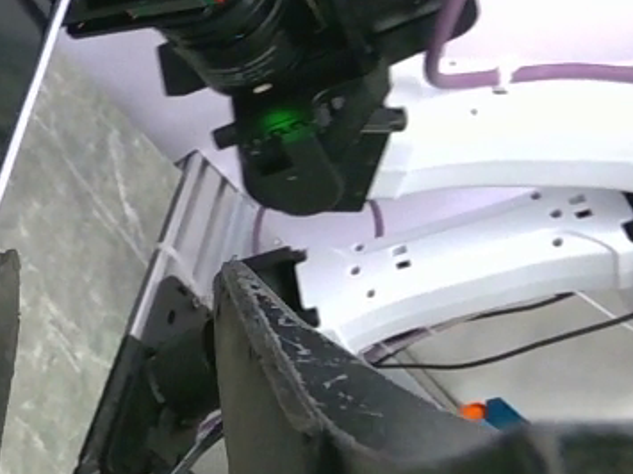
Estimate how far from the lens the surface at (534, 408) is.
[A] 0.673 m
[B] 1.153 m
[B]
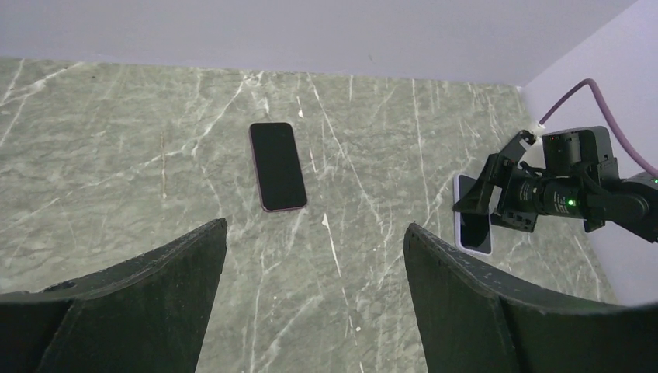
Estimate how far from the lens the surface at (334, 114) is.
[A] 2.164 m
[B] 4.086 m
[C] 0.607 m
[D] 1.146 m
[C]
